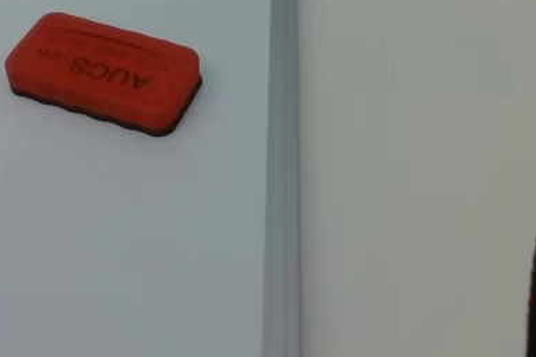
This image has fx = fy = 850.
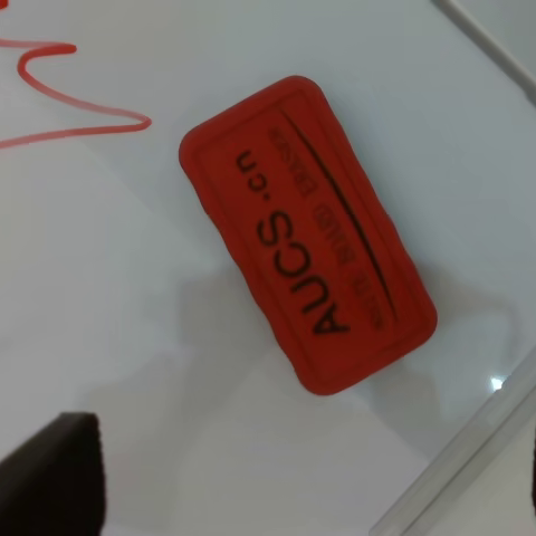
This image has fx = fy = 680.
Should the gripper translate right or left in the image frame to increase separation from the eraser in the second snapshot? left
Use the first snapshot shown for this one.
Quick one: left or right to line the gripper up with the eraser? left
